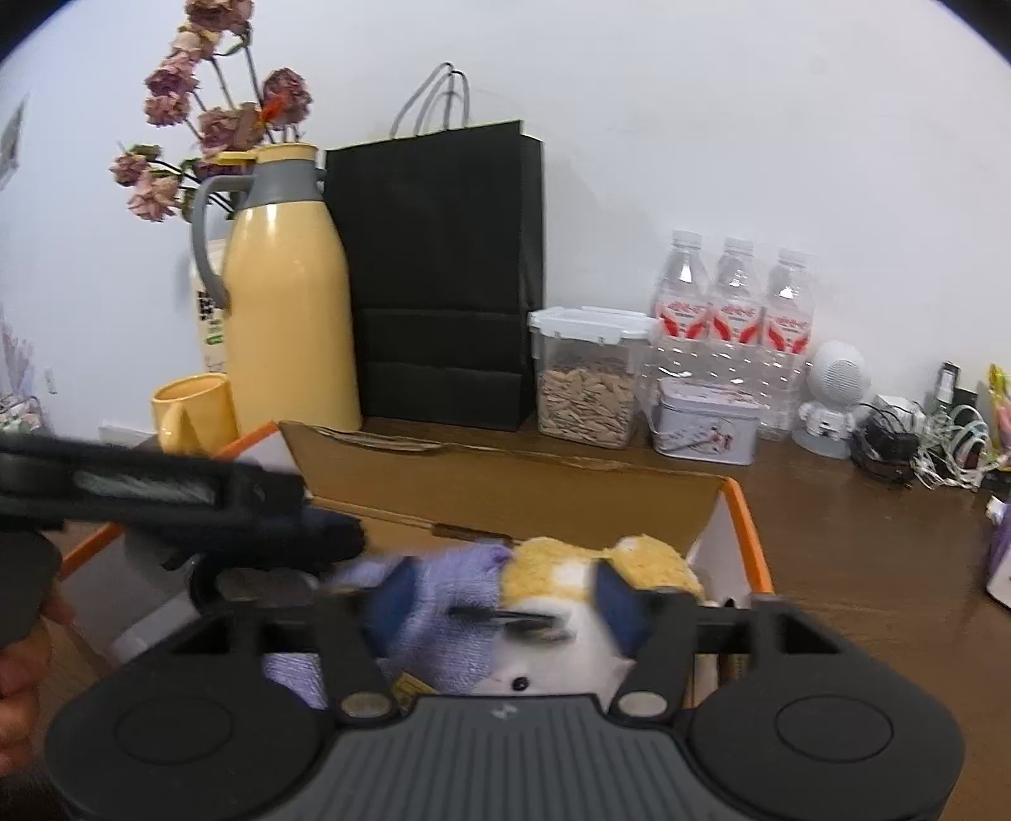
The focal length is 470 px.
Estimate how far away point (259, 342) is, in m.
0.386
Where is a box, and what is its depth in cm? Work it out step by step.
Location: (587, 352)
Edge pixels: (536, 362), (635, 383)
Apparent span = sqrt((635 - 536)^2 + (383 - 362)^2) = 101 px
Physical span ≈ 9.9 cm
Distance from the camera = focal length * physical span / apparent span = 470 * 9.9 / 101 = 46.1 cm
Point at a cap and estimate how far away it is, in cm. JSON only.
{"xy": [682, 237], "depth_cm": 45.6}
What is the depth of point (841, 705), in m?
0.047
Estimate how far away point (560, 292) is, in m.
0.550
